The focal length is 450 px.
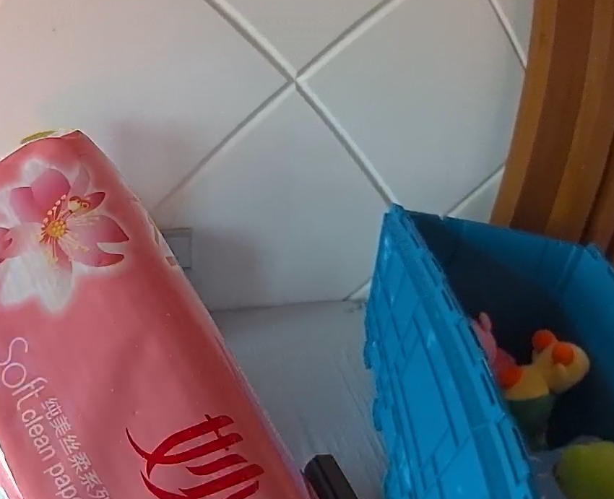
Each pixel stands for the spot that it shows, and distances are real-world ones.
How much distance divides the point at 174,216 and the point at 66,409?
2.269 ft

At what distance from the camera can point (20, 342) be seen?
0.236 ft

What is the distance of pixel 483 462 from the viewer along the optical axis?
11.61 inches

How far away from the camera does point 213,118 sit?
67.4 centimetres

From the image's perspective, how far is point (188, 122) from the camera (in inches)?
26.12

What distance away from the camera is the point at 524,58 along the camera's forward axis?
79.0 centimetres

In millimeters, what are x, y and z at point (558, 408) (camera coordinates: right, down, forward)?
(467, 244, 672)

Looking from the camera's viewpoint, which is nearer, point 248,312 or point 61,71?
point 61,71

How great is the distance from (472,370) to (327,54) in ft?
1.754

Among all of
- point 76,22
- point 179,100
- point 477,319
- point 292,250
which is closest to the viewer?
point 76,22

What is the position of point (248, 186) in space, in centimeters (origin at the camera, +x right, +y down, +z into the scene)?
(-9.5, -10.8, 75.3)

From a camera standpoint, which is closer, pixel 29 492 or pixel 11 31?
pixel 29 492

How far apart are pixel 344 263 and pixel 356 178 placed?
182 millimetres

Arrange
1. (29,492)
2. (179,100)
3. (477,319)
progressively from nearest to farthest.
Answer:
1. (29,492)
2. (179,100)
3. (477,319)

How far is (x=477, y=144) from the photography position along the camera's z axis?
0.861 meters

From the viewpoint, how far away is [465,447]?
32.4 cm

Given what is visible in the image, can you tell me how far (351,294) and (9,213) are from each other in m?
0.889

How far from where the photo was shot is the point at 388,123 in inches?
30.69

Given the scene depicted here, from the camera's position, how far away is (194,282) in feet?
2.658

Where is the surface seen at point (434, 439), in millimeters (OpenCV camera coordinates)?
(128, 169, 381)

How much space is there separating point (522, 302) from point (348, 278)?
0.363 metres

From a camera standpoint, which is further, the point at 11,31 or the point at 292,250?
the point at 292,250

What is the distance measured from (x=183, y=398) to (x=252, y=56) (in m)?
0.660
